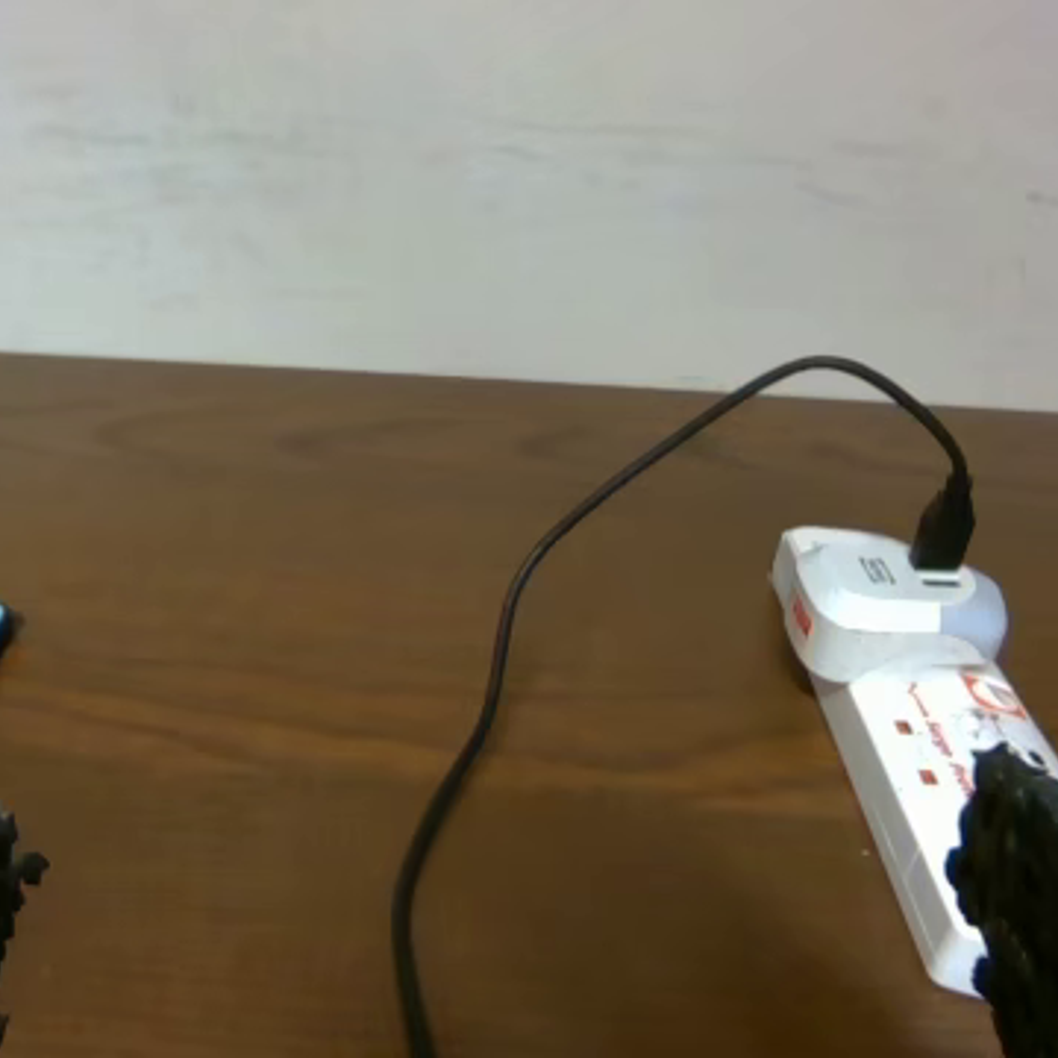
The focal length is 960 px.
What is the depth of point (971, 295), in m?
0.562
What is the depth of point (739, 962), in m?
0.267
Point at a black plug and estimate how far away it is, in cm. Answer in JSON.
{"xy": [947, 518], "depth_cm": 32.5}
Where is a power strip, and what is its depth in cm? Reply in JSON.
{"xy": [894, 630], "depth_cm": 32.0}
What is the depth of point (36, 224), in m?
0.588
